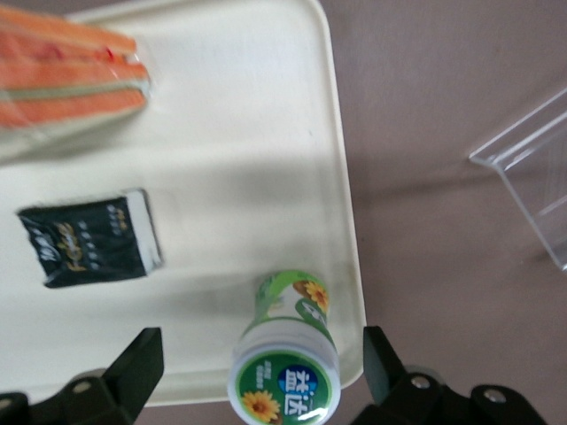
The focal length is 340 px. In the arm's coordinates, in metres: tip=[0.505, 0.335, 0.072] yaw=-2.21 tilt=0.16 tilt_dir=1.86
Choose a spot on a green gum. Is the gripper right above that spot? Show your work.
Green gum: at (287, 354)
Where the gripper would land: (267, 325)
Error right in the picture ≈ 0.010 m
Error up in the picture ≈ -0.009 m
Picture right, in the arm's axes = (cos(yaw), sin(yaw)) = (cos(-2.21), sin(-2.21)) = (-0.597, -0.803)
Picture up, in the arm's axes = (-sin(yaw), cos(yaw)) = (0.803, -0.597)
Move = error right * picture right + error up * picture up = 0.010 * (-0.597, -0.803) + (-0.009) * (0.803, -0.597) = (-0.013, -0.003) m
New position = tip + move = (0.505, 0.335) + (-0.013, -0.003) = (0.492, 0.332) m
Length of the move = sqrt((-0.013)^2 + (-0.003)^2) = 0.013 m
Lined up (within 0.02 m)? 0.013 < 0.02, so yes
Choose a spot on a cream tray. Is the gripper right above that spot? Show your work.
Cream tray: at (266, 134)
Where the gripper would land: (267, 325)
Error right in the picture ≈ -0.010 m
Error up in the picture ≈ 0.085 m
Picture right, in the arm's axes = (cos(yaw), sin(yaw)) = (cos(-2.21), sin(-2.21)) = (-0.597, -0.803)
Picture up, in the arm's axes = (-sin(yaw), cos(yaw)) = (0.803, -0.597)
Move = error right * picture right + error up * picture up = -0.010 * (-0.597, -0.803) + 0.085 * (0.803, -0.597) = (0.074, -0.043) m
New position = tip + move = (0.505, 0.335) + (0.074, -0.043) = (0.579, 0.292) m
Length of the move = sqrt(0.074^2 + (-0.043)^2) = 0.086 m
Lined up (within 0.02 m)? 0.086 >= 0.02, so no
